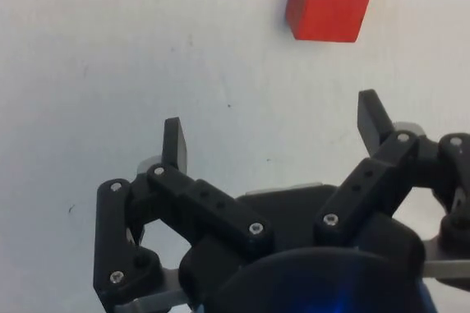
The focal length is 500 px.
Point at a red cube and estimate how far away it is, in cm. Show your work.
Pixel: (326, 10)
Edge pixels: (286, 11), (365, 11)
Size in pixels = 365 - 286 = 79 px
Physical size: about 6.6 cm
Distance from the camera = focal length * physical size / size in pixels = 500 * 6.6 / 79 = 41.8 cm
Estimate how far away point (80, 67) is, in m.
0.457
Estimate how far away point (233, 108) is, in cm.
50.2
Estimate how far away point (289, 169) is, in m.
0.560
